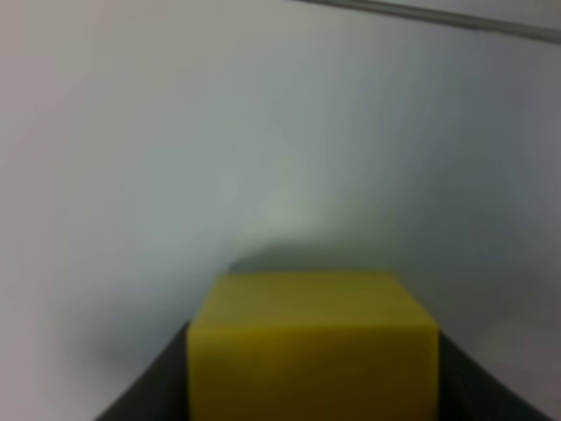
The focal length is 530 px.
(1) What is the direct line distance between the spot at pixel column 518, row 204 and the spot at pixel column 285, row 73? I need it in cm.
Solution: 5.9
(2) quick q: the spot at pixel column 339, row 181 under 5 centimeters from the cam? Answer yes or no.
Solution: No.
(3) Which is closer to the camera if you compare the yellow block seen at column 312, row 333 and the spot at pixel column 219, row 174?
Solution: yellow block seen at column 312, row 333
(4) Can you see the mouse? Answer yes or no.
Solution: No.
